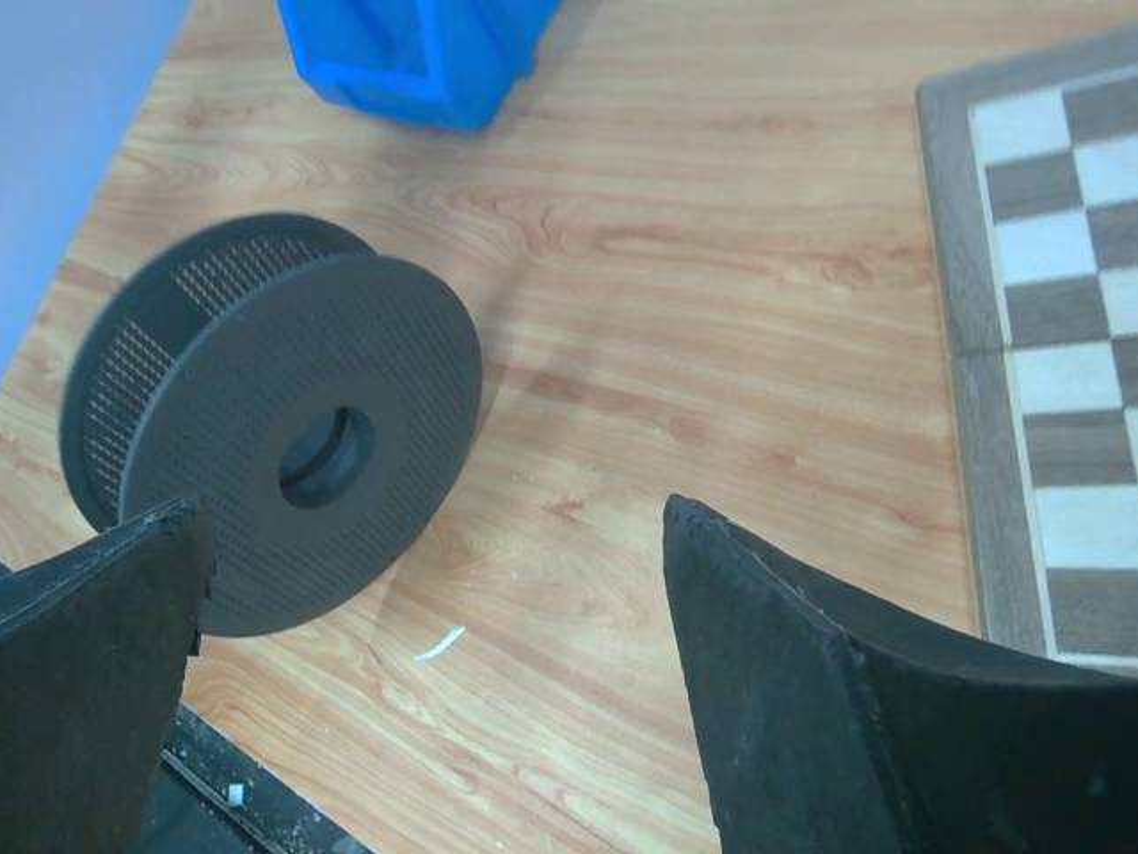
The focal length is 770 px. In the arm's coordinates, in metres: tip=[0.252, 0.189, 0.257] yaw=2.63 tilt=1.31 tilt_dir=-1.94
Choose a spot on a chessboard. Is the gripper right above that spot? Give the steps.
Chessboard: pixel (1099, 321)
Spot straight below the gripper: (703, 644)
Offset right in the picture ~ 0.170 m
Offset up in the picture ~ 0.109 m
Picture right, in the arm's axes = (cos(yaw), sin(yaw)) = (cos(2.63), sin(2.63)) = (-0.872, 0.490)
Picture up, in the arm's axes = (-sin(yaw), cos(yaw)) = (-0.490, -0.872)
Move = offset right * picture right + offset up * picture up = 0.170 * (-0.872, 0.490) + 0.109 * (-0.490, -0.872) = (-0.202, -0.012) m
New position = tip + move = (0.252, 0.189) + (-0.202, -0.012) = (0.050, 0.177) m
Length of the move = sqrt((-0.202)**2 + (-0.012)**2) = 0.202 m
Lined up (within 0.02 m)? 0.202 >= 0.02, so no
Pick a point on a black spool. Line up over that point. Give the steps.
Black spool: pixel (249, 427)
Spot straight below the gripper: (703, 644)
Offset right in the picture ~ -0.135 m
Offset up in the picture ~ 0.075 m
Picture right, in the arm's axes = (cos(yaw), sin(yaw)) = (cos(2.63), sin(2.63)) = (-0.872, 0.490)
Picture up, in the arm's axes = (-sin(yaw), cos(yaw)) = (-0.490, -0.872)
Move = offset right * picture right + offset up * picture up = -0.135 * (-0.872, 0.490) + 0.075 * (-0.490, -0.872) = (0.081, -0.132) m
New position = tip + move = (0.252, 0.189) + (0.081, -0.132) = (0.333, 0.057) m
Length of the move = sqrt(0.081**2 + (-0.132)**2) = 0.155 m
Lined up already (within 0.02 m)? 0.155 >= 0.02, so no
